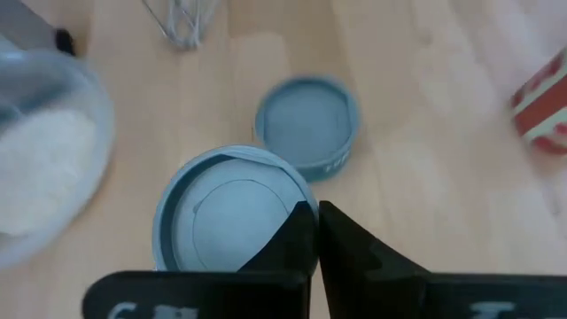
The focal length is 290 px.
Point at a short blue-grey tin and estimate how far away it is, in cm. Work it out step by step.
Position in the image: (307, 119)
Opposite edges: (271, 90), (350, 152)
Size in the image = √((350 - 271)² + (152 - 90)²) = 100 px
Actual size ≈ 6.6 cm
Distance = focal length · actual size / size in the image = 290 · 6.6 / 100 = 19.1 cm
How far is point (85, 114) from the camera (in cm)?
23.0
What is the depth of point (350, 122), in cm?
17.5
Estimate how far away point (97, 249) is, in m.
0.200
